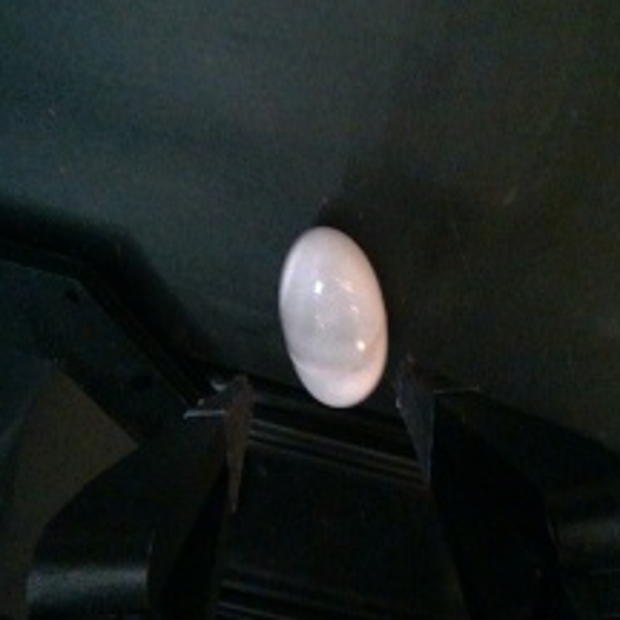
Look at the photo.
Relative to the camera, point (x=104, y=584) sits at a depth of 68 mm.
In the real scene, point (x=130, y=564) and point (x=104, y=584) are separated by 4 mm, point to point.
The scene depth at point (x=136, y=601) is 68 mm.
Between point (x=136, y=601) and point (x=78, y=598), the distance is 9 mm.
The range from the camera to point (x=133, y=589) is 68 mm.
